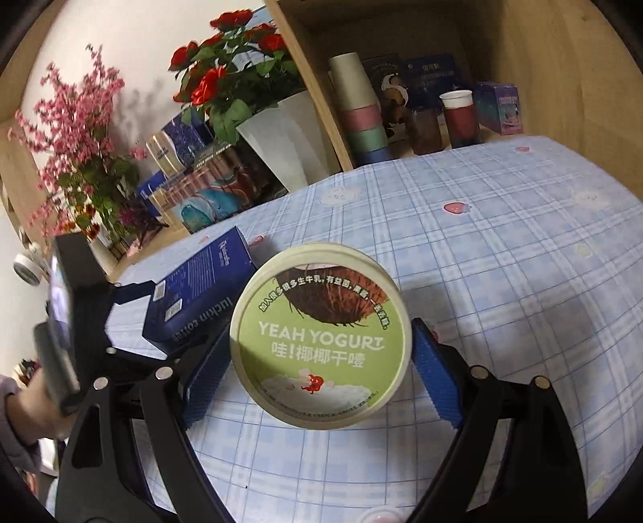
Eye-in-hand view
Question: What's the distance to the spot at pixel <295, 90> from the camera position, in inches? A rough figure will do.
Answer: 14 in

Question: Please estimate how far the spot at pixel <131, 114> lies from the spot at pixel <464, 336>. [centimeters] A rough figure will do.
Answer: 123 cm

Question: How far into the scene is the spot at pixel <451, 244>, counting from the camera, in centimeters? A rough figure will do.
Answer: 20 cm

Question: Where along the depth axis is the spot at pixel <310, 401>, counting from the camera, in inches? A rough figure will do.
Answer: 4 in

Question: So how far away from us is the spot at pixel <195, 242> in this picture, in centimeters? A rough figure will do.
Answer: 47 cm

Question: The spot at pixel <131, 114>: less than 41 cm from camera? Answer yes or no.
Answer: No

